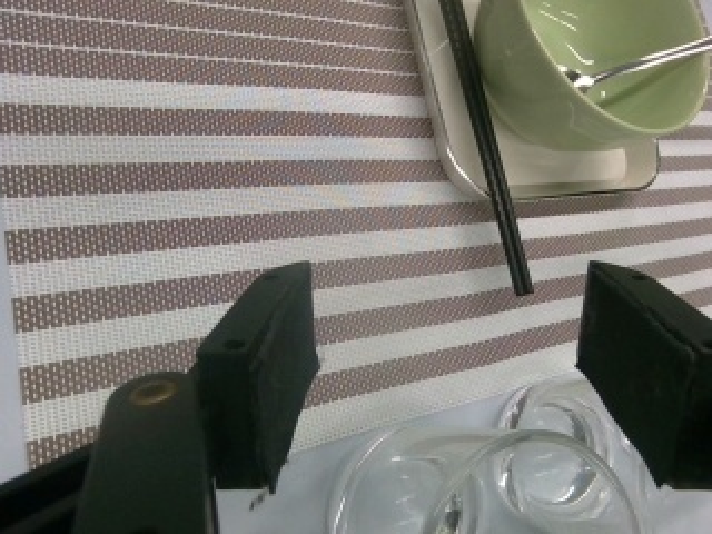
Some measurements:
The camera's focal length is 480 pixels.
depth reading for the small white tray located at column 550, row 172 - 25.8 centimeters
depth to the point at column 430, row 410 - 20.7 centimeters
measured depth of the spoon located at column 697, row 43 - 22.6 centimeters
